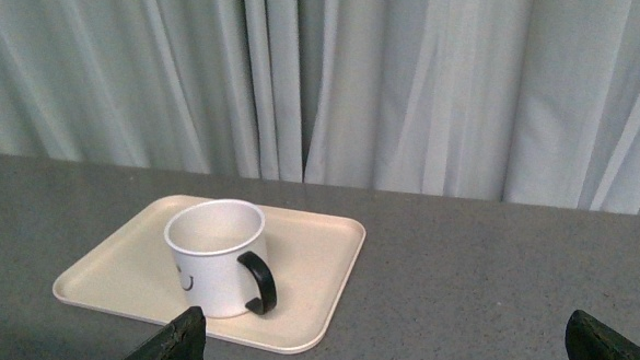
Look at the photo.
**Question:** Moving your eyes upward from the bottom of the picture, which do you hit first: the mug or the handle?
**Answer:** the handle

**Question:** If a marble started at the mug and rolled straight toward the right edge of the photo, would it cross the photo's centre line?
**Answer:** yes

**Question:** Compared with the mug, does the handle have more room between it and the photo's top edge?
**Answer:** yes

**Question:** Someone facing the camera is told to glance toward the mug. With 12 o'clock straight ahead, should they glance nearer 9 o'clock or 3 o'clock?
**Answer:** 3 o'clock

